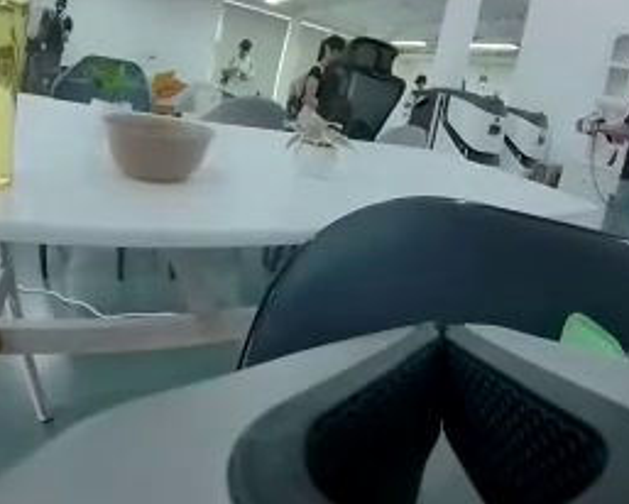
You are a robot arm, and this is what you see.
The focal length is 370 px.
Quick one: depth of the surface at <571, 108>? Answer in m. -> It's 2.348 m away.
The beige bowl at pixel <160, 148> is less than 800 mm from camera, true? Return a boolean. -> True
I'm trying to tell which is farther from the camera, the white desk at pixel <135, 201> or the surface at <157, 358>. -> The surface at <157, 358>, by depth.
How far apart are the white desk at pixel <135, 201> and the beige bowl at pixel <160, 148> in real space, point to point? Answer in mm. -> Looks like 55 mm.
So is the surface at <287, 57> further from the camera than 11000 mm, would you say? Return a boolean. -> False
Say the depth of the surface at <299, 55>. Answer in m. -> About 5.114 m.
